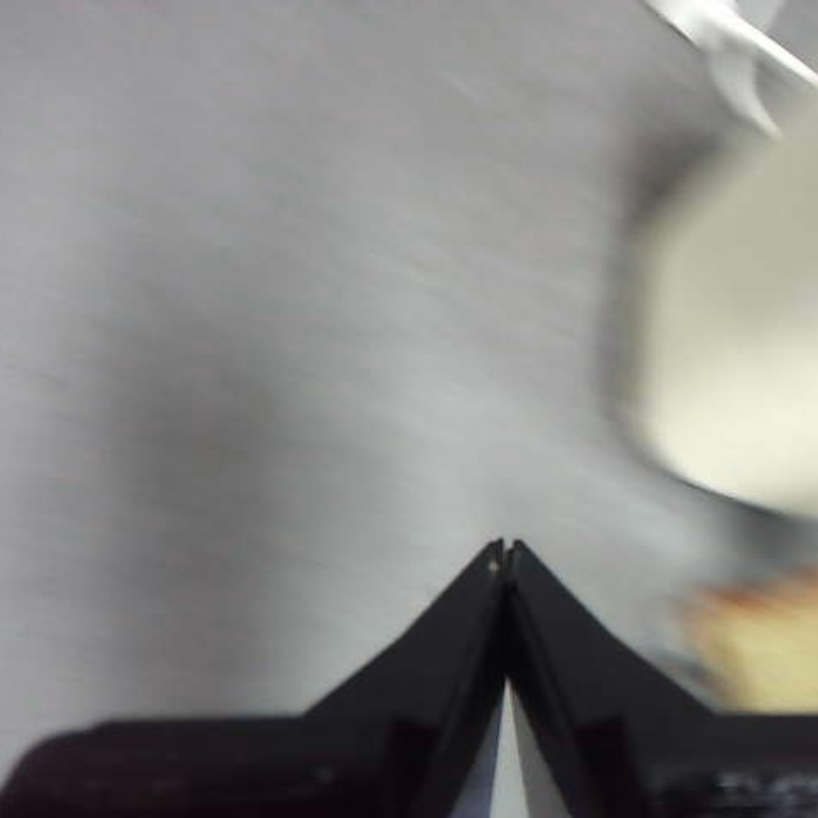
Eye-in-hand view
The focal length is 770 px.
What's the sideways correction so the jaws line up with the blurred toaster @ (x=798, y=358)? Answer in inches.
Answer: Approximately 3.9 in to the right.
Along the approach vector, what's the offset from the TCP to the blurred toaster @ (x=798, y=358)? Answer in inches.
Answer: I'd say 5.9 in.
